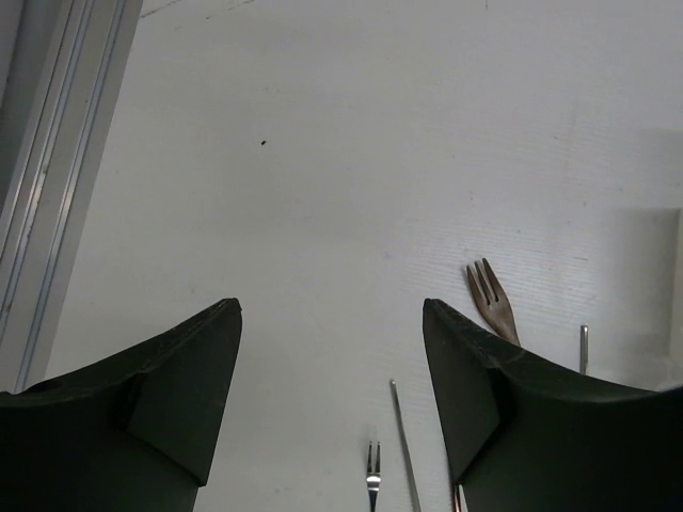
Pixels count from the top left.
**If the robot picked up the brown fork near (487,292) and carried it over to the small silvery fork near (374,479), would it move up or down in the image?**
down

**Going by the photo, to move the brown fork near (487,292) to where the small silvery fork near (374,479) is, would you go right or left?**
left

